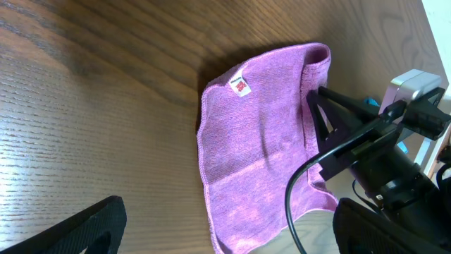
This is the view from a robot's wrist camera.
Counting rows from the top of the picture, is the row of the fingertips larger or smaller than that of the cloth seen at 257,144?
Larger.
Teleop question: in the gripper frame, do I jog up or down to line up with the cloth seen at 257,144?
Down.
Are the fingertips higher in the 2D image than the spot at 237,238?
Yes.
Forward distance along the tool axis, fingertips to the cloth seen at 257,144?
18.4 centimeters.
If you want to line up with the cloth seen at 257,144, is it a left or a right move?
Right.
